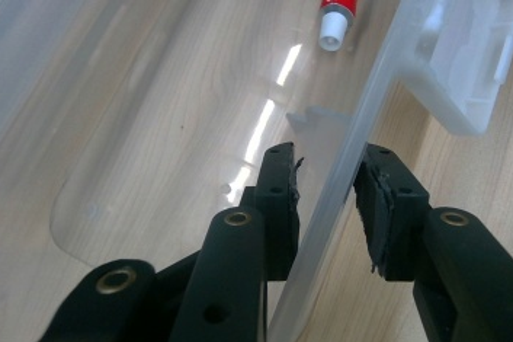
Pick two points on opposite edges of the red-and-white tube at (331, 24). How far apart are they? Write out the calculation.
True size: about 1.6 cm
Edges: (321, 24), (349, 26)
Size in pixels = sqrt((349 - 321)^2 + (26 - 24)^2) = 28 px
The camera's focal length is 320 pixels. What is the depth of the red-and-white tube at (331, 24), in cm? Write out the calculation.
Depth = focal length * true size / size in pixels = 320 * 1.6 / 28 = 18.3 cm
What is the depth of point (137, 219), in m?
0.186
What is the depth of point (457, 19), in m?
0.107
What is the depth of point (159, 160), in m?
0.194
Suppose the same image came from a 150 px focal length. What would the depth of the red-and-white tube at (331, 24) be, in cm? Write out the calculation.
Depth = focal length * true size / size in pixels = 150 * 1.6 / 28 = 8.6 cm
